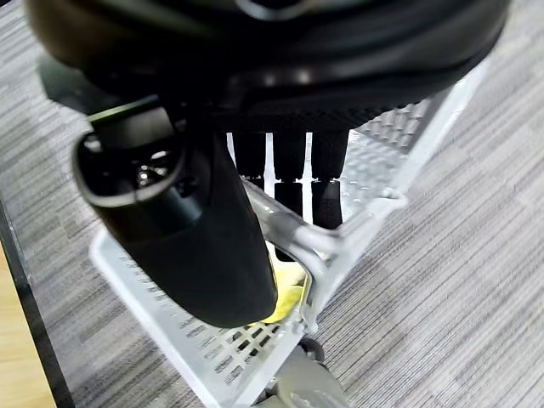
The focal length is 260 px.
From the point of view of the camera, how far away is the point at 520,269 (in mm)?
555

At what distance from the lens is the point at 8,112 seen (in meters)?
1.010

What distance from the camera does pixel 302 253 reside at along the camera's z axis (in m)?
0.121

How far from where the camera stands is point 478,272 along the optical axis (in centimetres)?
56.5

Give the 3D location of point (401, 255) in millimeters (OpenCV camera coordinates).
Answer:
(308, 101, 600)

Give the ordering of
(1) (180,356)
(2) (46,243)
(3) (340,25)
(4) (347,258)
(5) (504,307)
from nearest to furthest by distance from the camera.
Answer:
(3) (340,25)
(4) (347,258)
(1) (180,356)
(5) (504,307)
(2) (46,243)

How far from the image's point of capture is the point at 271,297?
9.3 centimetres

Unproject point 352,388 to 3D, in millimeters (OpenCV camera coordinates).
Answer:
(166, 359, 519)

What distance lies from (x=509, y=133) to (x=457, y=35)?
89.5cm

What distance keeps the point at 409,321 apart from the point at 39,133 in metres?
1.318

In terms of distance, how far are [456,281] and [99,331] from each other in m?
0.847

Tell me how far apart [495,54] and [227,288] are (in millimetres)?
1131

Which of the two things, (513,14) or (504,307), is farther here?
(513,14)

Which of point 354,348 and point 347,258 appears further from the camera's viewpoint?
point 354,348

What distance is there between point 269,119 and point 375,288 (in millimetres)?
605

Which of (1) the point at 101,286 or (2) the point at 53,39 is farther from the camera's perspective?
(1) the point at 101,286

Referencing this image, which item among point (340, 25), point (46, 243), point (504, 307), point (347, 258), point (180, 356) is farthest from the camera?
point (46, 243)

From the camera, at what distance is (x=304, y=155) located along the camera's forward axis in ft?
0.364

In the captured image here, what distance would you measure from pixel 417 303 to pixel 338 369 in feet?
0.728

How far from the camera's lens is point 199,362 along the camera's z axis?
27.1cm

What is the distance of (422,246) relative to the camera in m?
0.600

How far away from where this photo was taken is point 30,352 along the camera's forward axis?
0.560 m

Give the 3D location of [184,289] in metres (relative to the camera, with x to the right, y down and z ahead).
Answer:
(-0.025, 0.022, 0.074)
